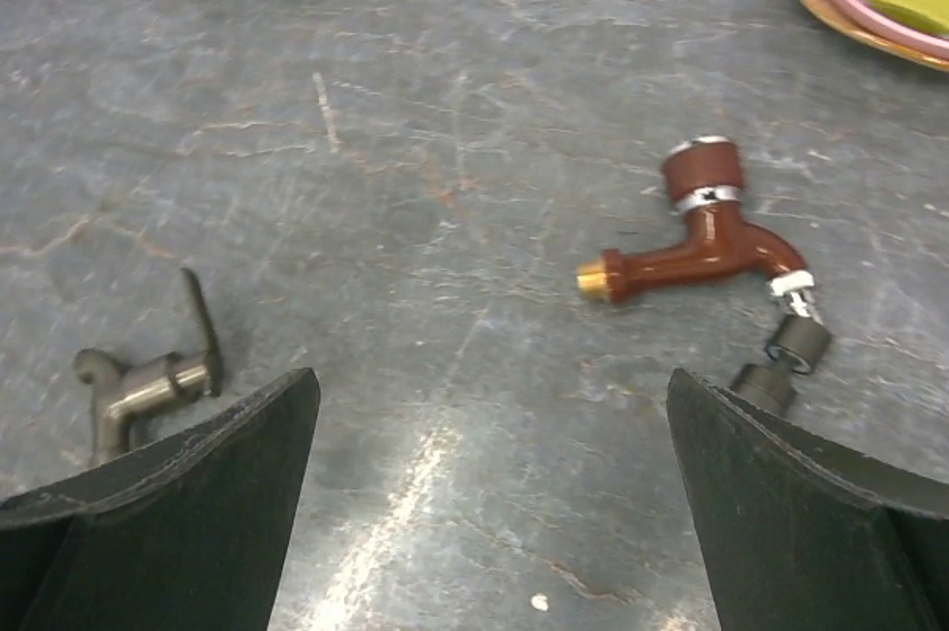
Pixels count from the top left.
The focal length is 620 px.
For the reddish-brown tap, what's the left/right correction for the gripper?
a. left: 108mm
b. right: 108mm
-> b
Going 300mm along the direction the fingers point: short of the reddish-brown tap still?
a. No
b. Yes
-> a
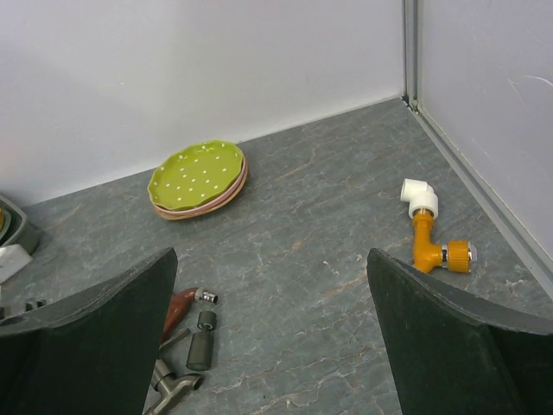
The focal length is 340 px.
For the reddish-brown tap, what's the left/right correction for the gripper?
a. right: 129mm
b. left: 129mm
-> b
Going 68mm along the direction the fingers point: short of the reddish-brown tap still?
a. No
b. Yes
-> b
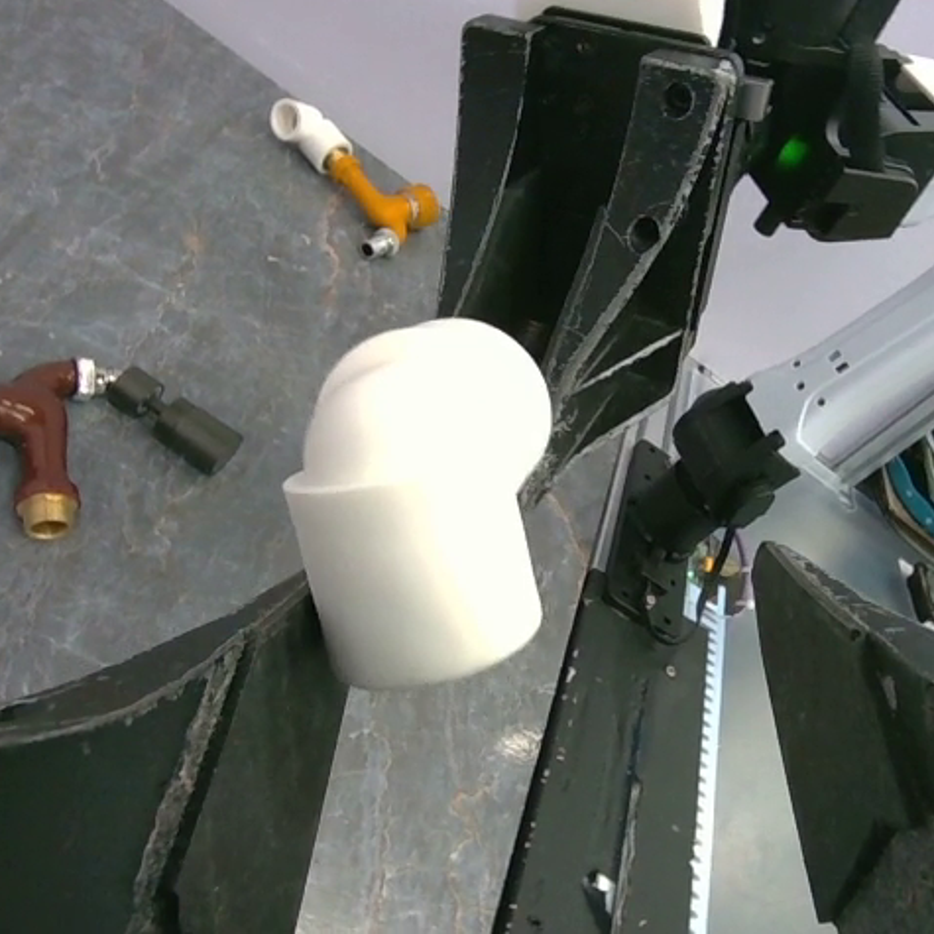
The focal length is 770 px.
For the reddish-brown tap, what's the left/right correction for the gripper?
a. right: 268mm
b. left: 268mm
-> b
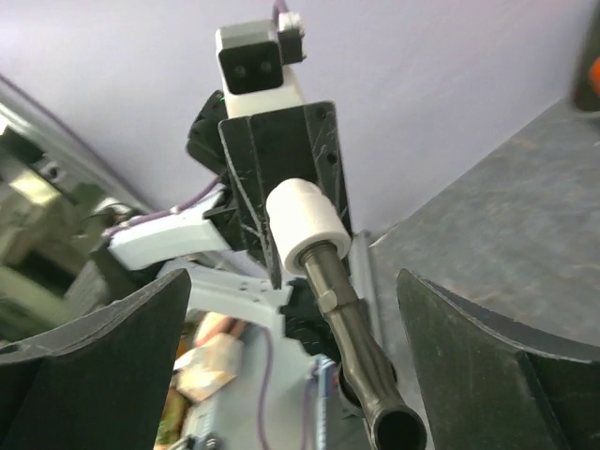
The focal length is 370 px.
For the white elbow fitting, what's the left/right correction for the gripper?
-> Right: 5mm.
